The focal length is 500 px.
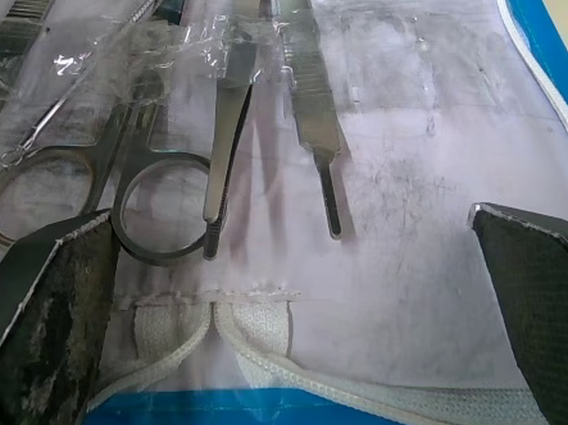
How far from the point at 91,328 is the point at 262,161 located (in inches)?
1.82

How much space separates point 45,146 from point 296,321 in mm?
63

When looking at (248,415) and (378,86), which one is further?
(378,86)

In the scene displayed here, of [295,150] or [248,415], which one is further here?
[295,150]

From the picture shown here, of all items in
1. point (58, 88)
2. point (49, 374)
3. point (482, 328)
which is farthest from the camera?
point (58, 88)

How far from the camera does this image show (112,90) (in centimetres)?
11.1

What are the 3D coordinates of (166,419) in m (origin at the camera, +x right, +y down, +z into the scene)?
(-0.019, 0.032, 0.079)

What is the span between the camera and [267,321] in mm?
88

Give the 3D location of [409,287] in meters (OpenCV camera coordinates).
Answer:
(0.022, 0.013, 0.093)

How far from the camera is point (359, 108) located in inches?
4.47

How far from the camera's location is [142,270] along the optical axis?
0.300 ft

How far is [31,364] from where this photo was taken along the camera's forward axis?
6.0 centimetres

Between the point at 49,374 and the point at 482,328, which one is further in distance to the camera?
the point at 482,328

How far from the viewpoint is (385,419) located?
8.1 cm

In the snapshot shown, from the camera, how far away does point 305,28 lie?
0.127 meters

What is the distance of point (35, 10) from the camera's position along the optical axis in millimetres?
126

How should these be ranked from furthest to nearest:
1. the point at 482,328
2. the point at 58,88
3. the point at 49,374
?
the point at 58,88 → the point at 482,328 → the point at 49,374

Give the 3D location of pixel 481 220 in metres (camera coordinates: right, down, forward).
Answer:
(0.036, 0.001, 0.095)

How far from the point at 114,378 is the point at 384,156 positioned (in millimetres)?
68

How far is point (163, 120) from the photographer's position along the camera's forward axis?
108 mm

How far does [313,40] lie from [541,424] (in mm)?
94

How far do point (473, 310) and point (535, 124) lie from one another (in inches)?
1.89

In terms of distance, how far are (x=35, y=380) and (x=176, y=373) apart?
1.01 inches
